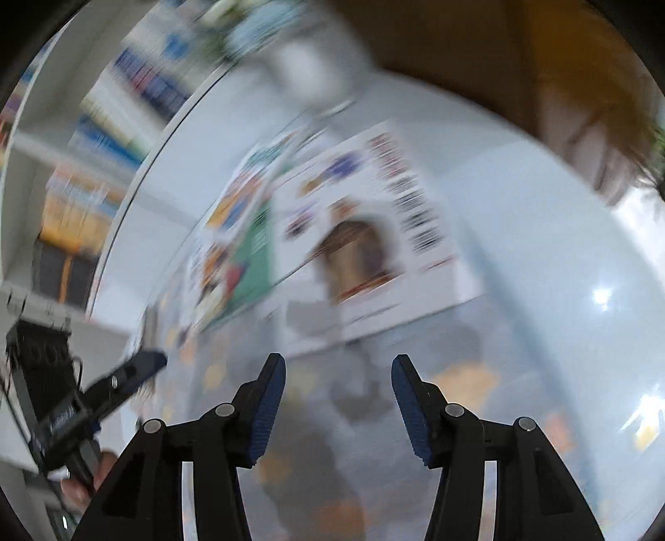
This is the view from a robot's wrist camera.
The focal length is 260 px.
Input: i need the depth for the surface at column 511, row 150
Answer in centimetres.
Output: 17.4 cm
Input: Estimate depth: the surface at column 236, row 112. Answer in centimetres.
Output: 35.7 cm
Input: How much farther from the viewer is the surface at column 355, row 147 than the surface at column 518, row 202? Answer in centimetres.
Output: 10.8 cm
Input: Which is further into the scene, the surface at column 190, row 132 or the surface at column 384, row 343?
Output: the surface at column 190, row 132
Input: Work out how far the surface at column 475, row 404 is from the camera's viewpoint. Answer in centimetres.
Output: 14.5 cm
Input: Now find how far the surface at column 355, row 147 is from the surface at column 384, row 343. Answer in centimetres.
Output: 22.7 cm
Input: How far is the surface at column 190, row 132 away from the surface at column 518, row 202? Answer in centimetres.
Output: 50.5 cm
